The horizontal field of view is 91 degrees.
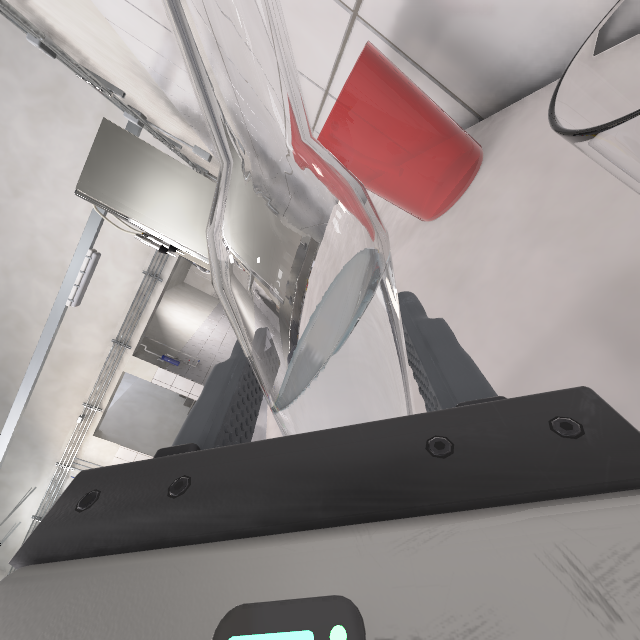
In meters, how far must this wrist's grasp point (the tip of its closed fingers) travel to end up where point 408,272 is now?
0.27

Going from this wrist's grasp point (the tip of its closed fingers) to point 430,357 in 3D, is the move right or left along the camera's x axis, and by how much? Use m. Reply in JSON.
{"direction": "right", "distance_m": 0.030}

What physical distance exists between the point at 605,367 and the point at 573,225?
10.4 centimetres

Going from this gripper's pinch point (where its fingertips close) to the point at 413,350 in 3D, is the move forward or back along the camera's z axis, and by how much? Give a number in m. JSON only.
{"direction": "back", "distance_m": 0.047}

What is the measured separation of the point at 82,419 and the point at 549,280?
6.62 meters

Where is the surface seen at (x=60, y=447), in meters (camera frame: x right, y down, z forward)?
(-4.394, 2.159, 5.324)

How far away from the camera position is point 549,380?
0.562 feet

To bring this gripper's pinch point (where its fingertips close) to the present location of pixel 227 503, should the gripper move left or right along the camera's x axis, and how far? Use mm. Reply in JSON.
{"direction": "left", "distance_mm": 21}

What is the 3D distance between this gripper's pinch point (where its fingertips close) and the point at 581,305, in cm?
14.3

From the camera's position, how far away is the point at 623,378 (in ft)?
0.47

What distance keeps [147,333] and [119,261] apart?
5.636ft

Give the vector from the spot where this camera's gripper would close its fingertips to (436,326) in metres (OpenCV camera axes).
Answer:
(0.037, -0.001, -0.042)

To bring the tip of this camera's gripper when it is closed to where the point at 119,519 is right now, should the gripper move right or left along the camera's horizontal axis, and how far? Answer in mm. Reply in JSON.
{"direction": "left", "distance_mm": 42}

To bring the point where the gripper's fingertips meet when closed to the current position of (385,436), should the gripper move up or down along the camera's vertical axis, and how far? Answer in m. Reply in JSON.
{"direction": "down", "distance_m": 0.019}

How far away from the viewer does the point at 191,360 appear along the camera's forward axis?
588.6 cm

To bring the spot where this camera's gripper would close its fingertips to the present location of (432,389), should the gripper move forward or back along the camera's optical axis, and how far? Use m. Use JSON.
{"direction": "back", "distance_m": 0.066}

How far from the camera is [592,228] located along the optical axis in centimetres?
19.1

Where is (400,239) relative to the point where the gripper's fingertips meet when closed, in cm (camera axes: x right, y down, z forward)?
(11.5, -12.3, 31.5)

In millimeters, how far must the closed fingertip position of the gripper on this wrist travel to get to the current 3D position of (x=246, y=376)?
50

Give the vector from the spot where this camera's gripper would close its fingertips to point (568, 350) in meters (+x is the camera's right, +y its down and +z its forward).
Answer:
(0.130, 0.013, 0.017)
